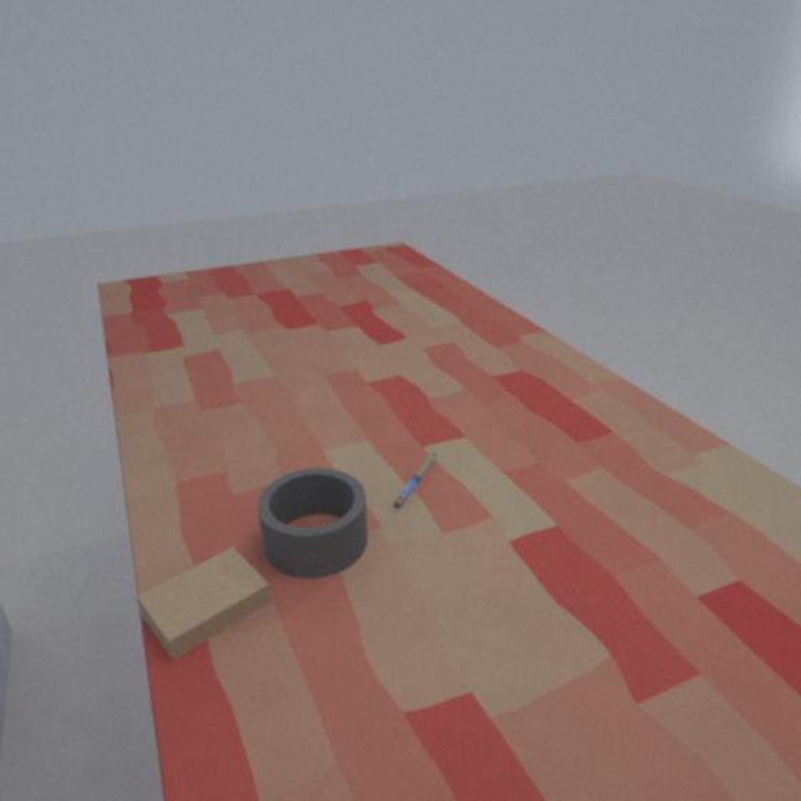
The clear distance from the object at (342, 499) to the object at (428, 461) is 37 millimeters.
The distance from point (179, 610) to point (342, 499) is 175 millimeters.
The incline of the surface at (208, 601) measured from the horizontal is 0°.
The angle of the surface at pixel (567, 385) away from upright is 90°.
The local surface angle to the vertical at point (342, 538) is 0°.
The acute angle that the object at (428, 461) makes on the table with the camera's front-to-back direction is 25°.
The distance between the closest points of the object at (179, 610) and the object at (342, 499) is 22 millimeters.
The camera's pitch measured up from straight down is 60°.
